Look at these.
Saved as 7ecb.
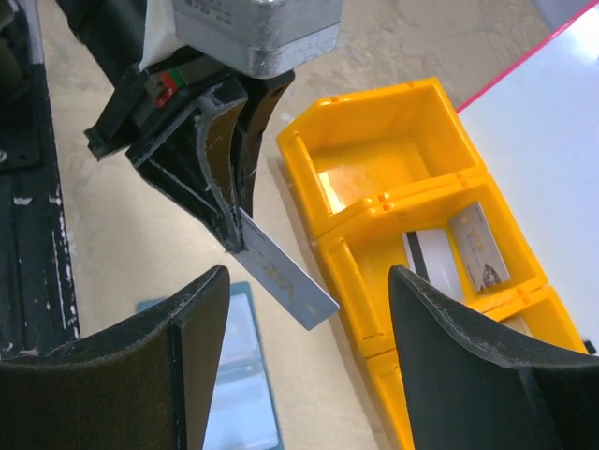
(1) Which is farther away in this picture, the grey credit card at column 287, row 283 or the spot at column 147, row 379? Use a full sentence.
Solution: Of the grey credit card at column 287, row 283 and the spot at column 147, row 379, the more distant from the viewpoint is the grey credit card at column 287, row 283.
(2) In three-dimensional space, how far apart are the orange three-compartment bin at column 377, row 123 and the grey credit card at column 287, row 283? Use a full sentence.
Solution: The orange three-compartment bin at column 377, row 123 and the grey credit card at column 287, row 283 are 27.8cm apart.
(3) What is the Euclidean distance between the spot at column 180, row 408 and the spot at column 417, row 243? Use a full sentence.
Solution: The distance from the spot at column 180, row 408 to the spot at column 417, row 243 is 38.0cm.
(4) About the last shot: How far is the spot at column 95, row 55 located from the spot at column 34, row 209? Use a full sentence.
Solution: The 3D distance between the spot at column 95, row 55 and the spot at column 34, row 209 comes to 26.7cm.
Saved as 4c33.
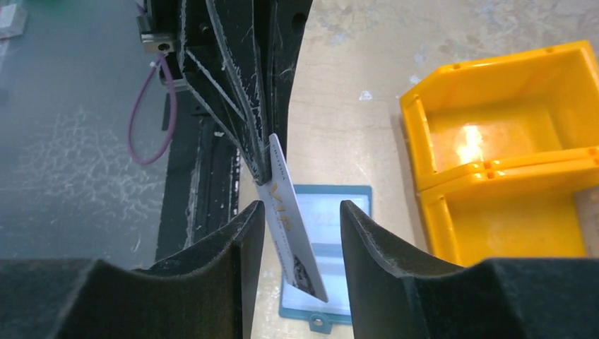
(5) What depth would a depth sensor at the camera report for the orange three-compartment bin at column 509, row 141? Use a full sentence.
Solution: The range from the camera to the orange three-compartment bin at column 509, row 141 is 35.9cm.
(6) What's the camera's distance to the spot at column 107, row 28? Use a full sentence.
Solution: Relative to the camera, the spot at column 107, row 28 sits at a depth of 56.0cm.
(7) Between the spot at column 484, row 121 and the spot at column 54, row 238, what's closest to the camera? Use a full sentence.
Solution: Measured from the camera, the closer of the spot at column 484, row 121 and the spot at column 54, row 238 is the spot at column 484, row 121.
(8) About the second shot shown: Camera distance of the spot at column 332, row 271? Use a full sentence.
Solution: The z-distance from the camera to the spot at column 332, row 271 is 35.0cm.
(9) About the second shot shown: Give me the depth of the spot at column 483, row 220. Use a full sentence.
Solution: The depth at the spot at column 483, row 220 is 33.9cm.
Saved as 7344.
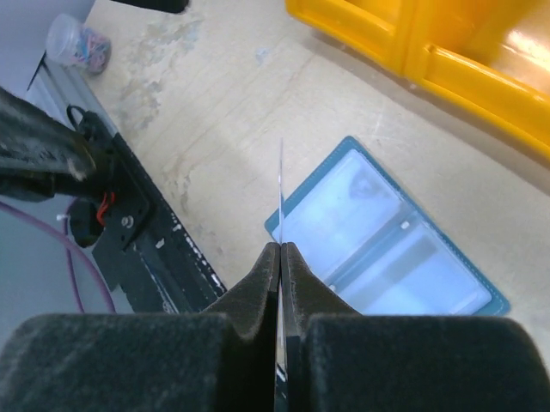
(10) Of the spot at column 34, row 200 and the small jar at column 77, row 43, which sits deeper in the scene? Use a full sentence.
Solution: Ranking the spot at column 34, row 200 and the small jar at column 77, row 43 by depth, the farther comes out as the small jar at column 77, row 43.
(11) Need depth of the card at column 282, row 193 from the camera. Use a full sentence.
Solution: In camera coordinates, the card at column 282, row 193 has a depth of 31.6cm.
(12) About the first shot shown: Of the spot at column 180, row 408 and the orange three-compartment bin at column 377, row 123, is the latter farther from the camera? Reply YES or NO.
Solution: YES.
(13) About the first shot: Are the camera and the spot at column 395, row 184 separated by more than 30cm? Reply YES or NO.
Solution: YES.
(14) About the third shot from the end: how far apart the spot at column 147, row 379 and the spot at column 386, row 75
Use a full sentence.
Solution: Between the spot at column 147, row 379 and the spot at column 386, row 75, the distance is 52.3cm.
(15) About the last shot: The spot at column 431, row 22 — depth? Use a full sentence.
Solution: The z-distance from the camera to the spot at column 431, row 22 is 20.2cm.
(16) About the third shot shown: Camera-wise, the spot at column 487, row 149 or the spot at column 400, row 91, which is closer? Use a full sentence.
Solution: Between the spot at column 487, row 149 and the spot at column 400, row 91, the one more in the foreground is the spot at column 487, row 149.
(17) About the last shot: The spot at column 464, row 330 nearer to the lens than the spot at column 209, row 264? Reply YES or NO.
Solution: YES.
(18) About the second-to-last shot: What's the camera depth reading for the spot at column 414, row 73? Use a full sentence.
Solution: The spot at column 414, row 73 is at a depth of 41.4cm.
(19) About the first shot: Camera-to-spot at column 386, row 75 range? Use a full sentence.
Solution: The z-distance from the camera to the spot at column 386, row 75 is 52.7cm.
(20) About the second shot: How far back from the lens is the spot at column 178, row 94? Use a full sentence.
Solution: The camera sees the spot at column 178, row 94 at a depth of 47.7cm.
